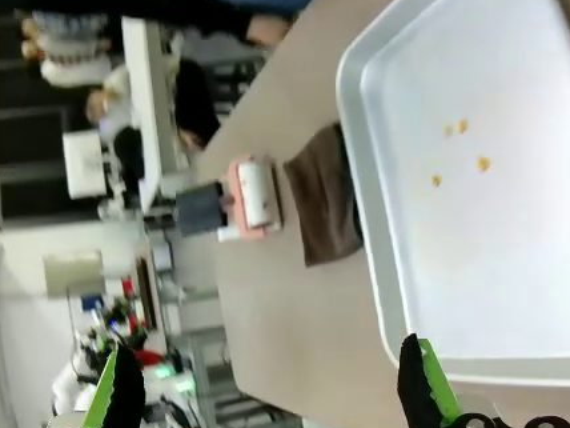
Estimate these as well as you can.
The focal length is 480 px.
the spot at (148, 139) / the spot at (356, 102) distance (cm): 161.1
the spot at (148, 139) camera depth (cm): 200.2
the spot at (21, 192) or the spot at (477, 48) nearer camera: spot at (477, 48)
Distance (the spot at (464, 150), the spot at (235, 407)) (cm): 239.5
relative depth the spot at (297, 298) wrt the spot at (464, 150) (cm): 36.9
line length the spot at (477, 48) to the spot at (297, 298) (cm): 51.0
